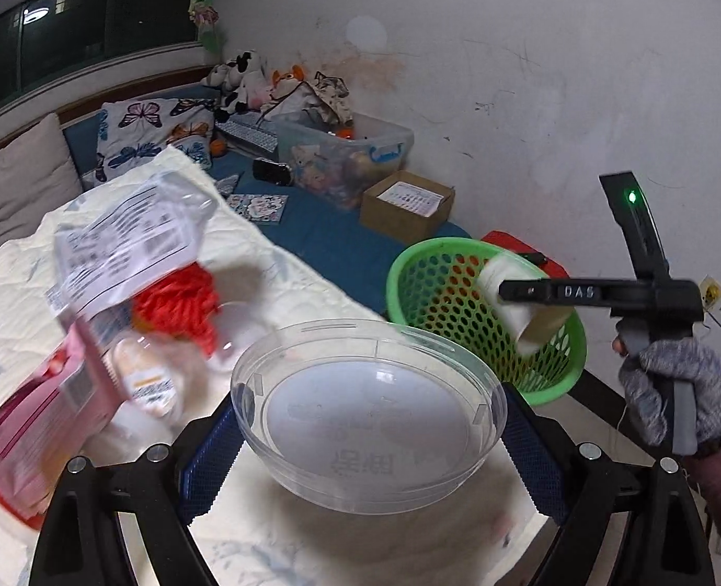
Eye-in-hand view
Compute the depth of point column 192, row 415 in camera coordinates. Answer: Judging by eye, point column 192, row 415 is 0.193 m from the camera.
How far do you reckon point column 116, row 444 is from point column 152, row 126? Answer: The actual distance between point column 116, row 444 and point column 152, row 126 is close to 1.506 m.
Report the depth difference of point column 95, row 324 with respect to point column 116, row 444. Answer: The difference in camera distance, point column 95, row 324 minus point column 116, row 444, is 0.061 m.
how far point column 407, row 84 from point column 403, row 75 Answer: Measured point to point, point column 407, row 84 and point column 403, row 75 are 0.038 m apart.
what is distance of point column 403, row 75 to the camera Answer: The distance from the camera to point column 403, row 75 is 0.916 m.
